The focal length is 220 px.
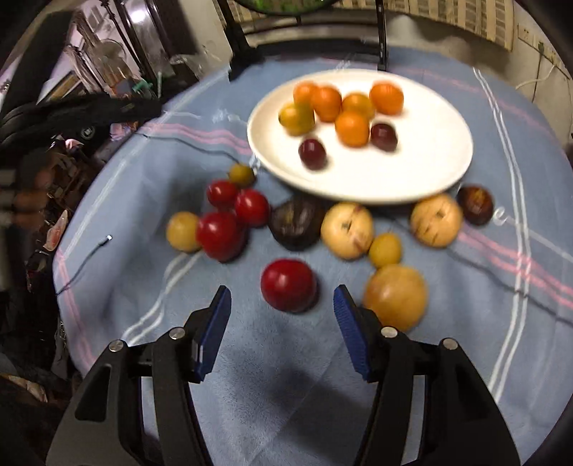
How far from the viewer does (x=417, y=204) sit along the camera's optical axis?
15.0cm

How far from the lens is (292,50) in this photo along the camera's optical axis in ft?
1.210

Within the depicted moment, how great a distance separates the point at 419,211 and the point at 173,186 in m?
0.280

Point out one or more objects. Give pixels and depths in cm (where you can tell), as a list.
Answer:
- dark fruit (295, 222): 16.5 cm
- white plate (430, 169): 17.4 cm
- thin dark cable (86, 259)

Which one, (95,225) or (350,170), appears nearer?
(350,170)

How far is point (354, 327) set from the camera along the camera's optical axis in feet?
0.269

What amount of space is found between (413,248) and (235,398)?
0.180 m

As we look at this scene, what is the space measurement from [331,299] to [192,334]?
0.107 metres

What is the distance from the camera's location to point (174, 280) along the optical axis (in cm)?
19.2

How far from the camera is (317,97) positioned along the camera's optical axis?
0.216 meters

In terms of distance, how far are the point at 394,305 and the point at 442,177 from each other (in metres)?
0.125

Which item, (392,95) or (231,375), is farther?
(392,95)

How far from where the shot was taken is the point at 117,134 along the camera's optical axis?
1479 millimetres

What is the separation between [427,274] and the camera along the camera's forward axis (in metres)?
0.140

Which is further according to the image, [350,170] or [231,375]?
[350,170]

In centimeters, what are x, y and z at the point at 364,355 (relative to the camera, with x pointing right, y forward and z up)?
(2.9, 6.6, -4.3)

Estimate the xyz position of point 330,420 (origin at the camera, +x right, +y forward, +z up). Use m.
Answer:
(0.032, 0.108, -0.127)

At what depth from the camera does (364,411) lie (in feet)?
0.346
